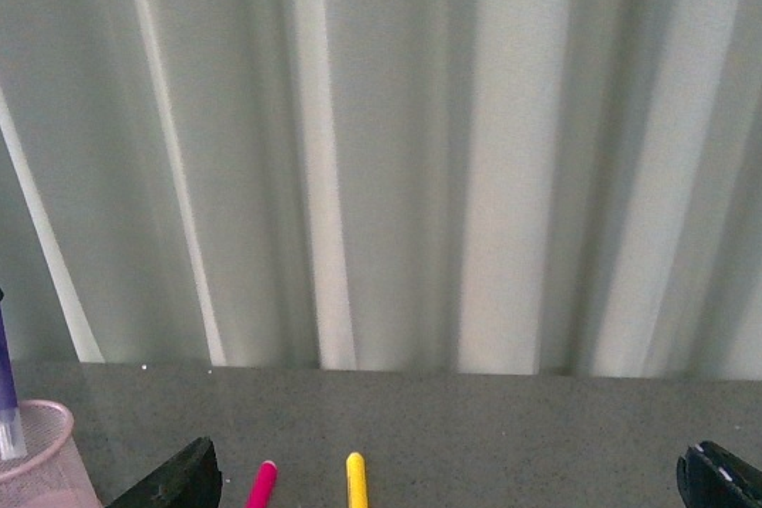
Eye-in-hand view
### my fingertips and the purple pen near (7,422): how far apart?
[A] 864 mm
[B] 437 mm
[B] 437 mm

